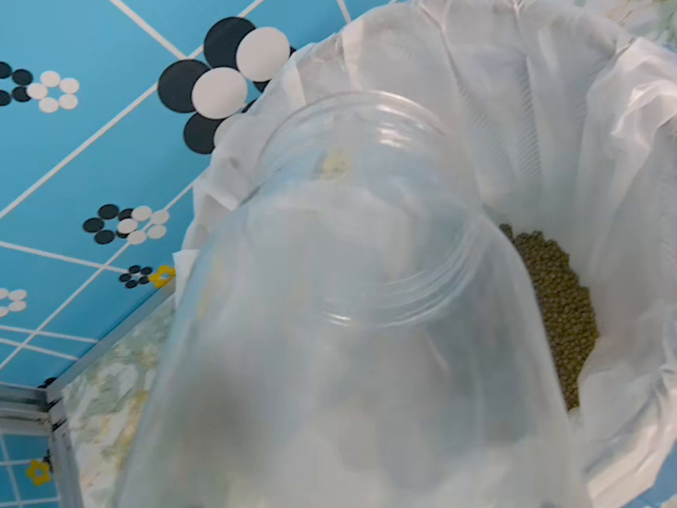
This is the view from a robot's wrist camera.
1. Work out how far the spot at pixel column 79, row 405 is from the camera's viewpoint. No need to be exact.
66 centimeters from the camera.
2. Need depth of the spot at pixel column 99, row 288 from the camera. No need to be exact.
Approximately 65 centimeters.
3. Is the spot at pixel column 123, row 34 at less than 98 centimeters from the camera?
Yes.
4. Estimate, in the real 3D scene, the distance from the spot at pixel column 352, row 37 to the spot at pixel column 123, row 34. No need to be exact.
Best guess: 28 centimeters.
5. From the viewpoint of this shot, is the spot at pixel column 352, row 37 under 10 centimeters away?
No.
